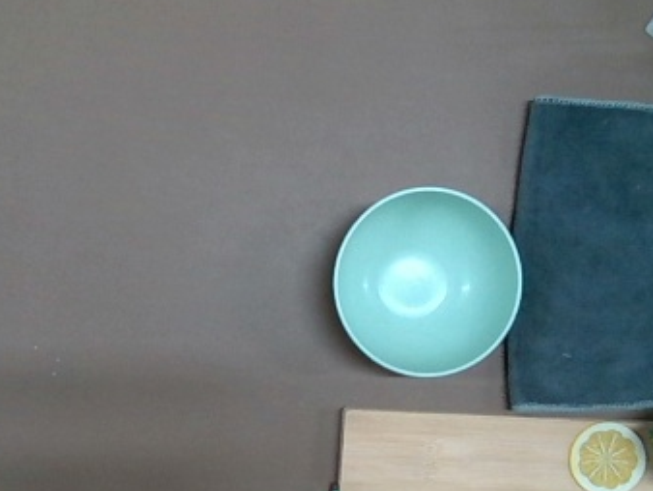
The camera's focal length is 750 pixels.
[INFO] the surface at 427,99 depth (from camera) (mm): 598
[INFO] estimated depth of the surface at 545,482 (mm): 577
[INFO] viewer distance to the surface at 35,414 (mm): 550
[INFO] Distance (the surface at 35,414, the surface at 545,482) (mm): 398
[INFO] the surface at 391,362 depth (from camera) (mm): 538
